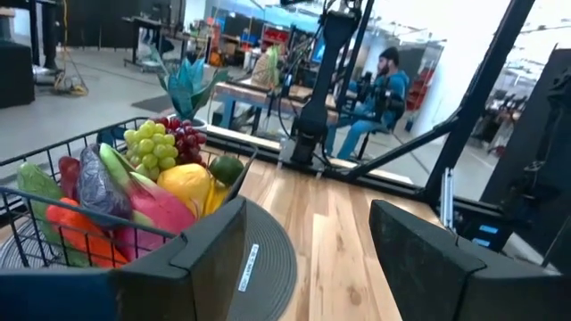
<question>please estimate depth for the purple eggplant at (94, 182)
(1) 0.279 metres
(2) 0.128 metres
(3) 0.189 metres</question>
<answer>1</answer>
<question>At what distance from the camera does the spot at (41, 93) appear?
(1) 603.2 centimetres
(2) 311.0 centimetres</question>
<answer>2</answer>
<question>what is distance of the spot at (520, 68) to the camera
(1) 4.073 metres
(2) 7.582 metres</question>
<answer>1</answer>
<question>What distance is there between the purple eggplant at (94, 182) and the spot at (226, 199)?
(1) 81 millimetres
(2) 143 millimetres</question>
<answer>2</answer>
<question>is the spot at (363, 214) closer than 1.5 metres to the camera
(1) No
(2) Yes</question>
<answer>2</answer>
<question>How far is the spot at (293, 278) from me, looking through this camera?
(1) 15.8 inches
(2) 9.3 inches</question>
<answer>1</answer>
